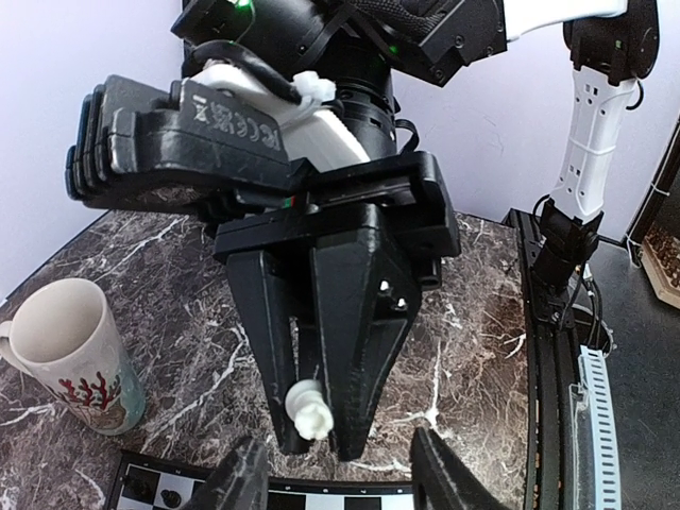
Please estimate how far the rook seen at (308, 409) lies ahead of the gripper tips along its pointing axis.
around 1.3 centimetres
